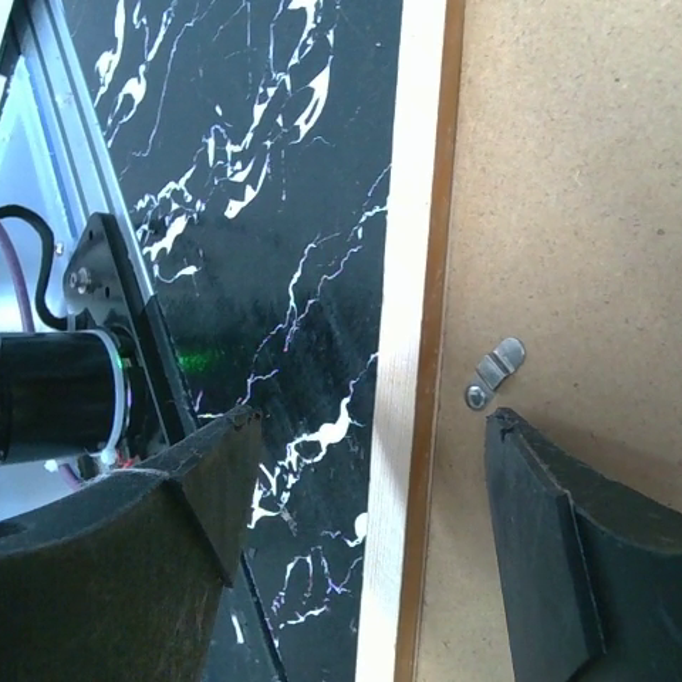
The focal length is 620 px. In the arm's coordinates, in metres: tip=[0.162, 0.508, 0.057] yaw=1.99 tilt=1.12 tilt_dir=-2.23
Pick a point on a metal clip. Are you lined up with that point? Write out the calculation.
Metal clip: pixel (496, 372)
Going straight down, the gripper lands at: (425, 415)
Offset right in the picture: about 0.021 m
Offset up in the picture: about 0.012 m
Picture right, in the arm's axes = (cos(yaw), sin(yaw)) = (cos(1.99), sin(1.99)) = (-0.407, 0.913)
Picture up, in the arm's axes = (-sin(yaw), cos(yaw)) = (-0.913, -0.407)
Move = offset right * picture right + offset up * picture up = 0.021 * (-0.407, 0.913) + 0.012 * (-0.913, -0.407) = (-0.020, 0.014) m
Target = tip + move = (0.162, 0.508) + (-0.020, 0.014) = (0.142, 0.522) m
Length of the move = sqrt((-0.020)^2 + 0.014^2) = 0.024 m
Lined up (within 0.02 m)? 0.024 >= 0.02, so no
